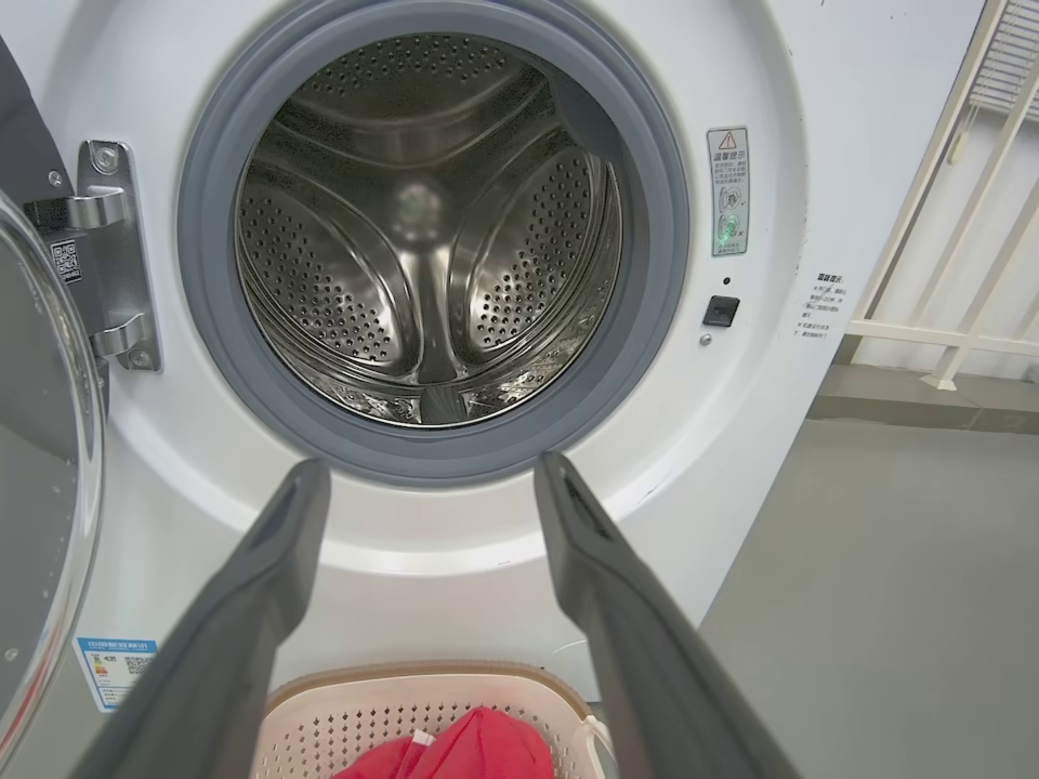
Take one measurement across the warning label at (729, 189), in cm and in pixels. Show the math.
Actual size: about 8.2 cm
Endpoints: (727, 128), (732, 254)
Size in the image = sqrt((732 - 727)^2 + (254 - 128)^2) = 126 px
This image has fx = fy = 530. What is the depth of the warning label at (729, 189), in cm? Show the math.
Distance from the camera = focal length * actual size / size in the image = 530 * 8.2 / 126 = 34.5 cm
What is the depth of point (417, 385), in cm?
74.9
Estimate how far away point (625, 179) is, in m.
0.379
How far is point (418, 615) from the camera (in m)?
0.459
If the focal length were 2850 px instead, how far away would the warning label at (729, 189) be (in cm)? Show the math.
Distance from the camera = focal length * actual size / size in the image = 2850 * 8.2 / 126 = 185.5 cm
